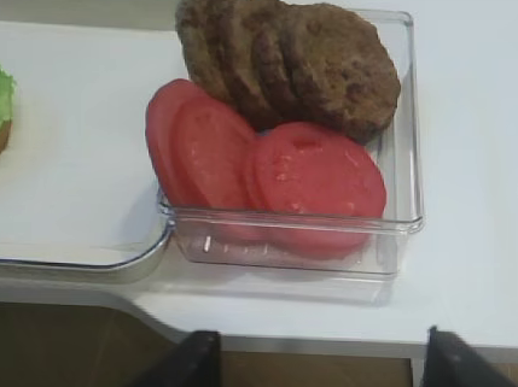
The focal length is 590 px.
Ignoring left-right and up-down, how far ahead of the fingers along the approach axis is the red tomato slice at (179, 91)? I need it in inches. Roughly is fine. Leave out the unit.
Answer: 9
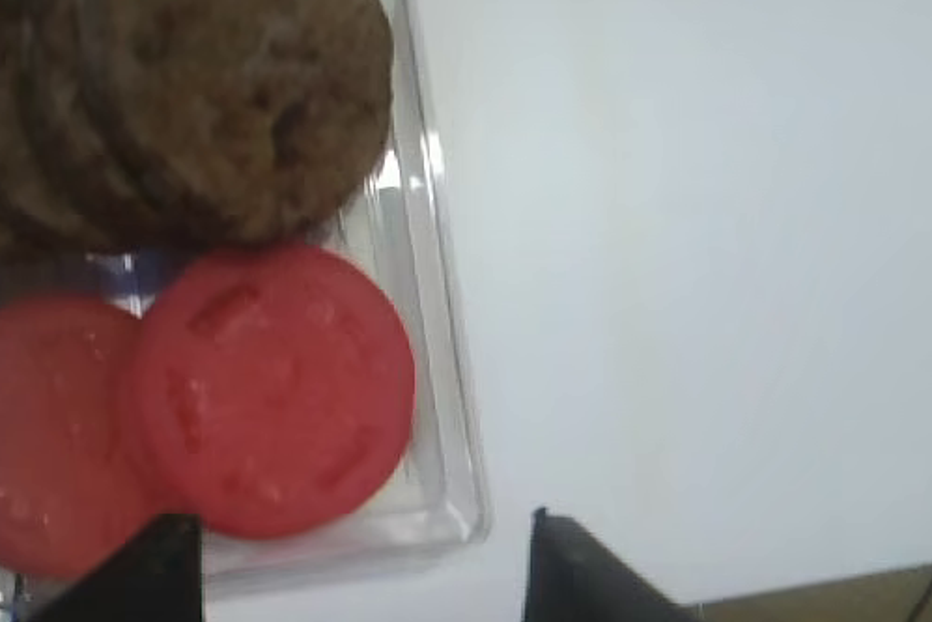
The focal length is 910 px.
Ignoring left-right and up-down, how far ahead of the fingers along the approach axis is the red slice at (275, 363)? I need it in inches. Roughly is fine. Leave out the unit.
Answer: 5
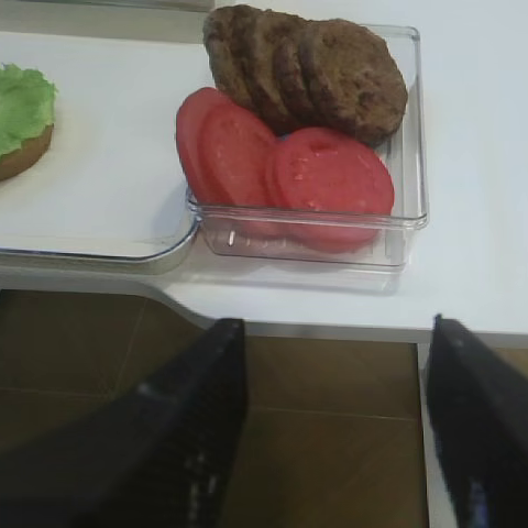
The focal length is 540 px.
Ignoring left-right and up-down, how far ahead of the fingers along the approach axis is the ruffled green lettuce leaf at (19, 94)? I need it in inches. Roughly is fine. Leave out the unit.
Answer: 11
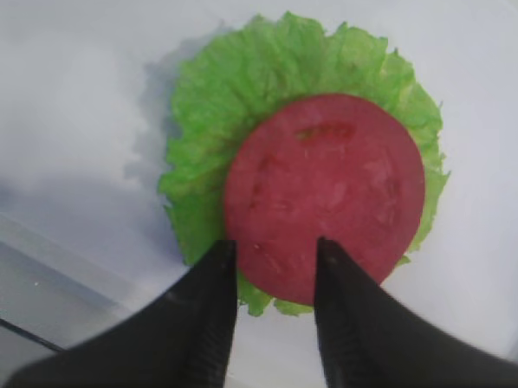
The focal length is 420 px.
Ignoring left-right and up-down, how far ahead of the fingers along the approach axis is the ruffled green lettuce leaf at (255, 68)? I need it in inches. Roughly is fine. Leave out the unit.
Answer: 2
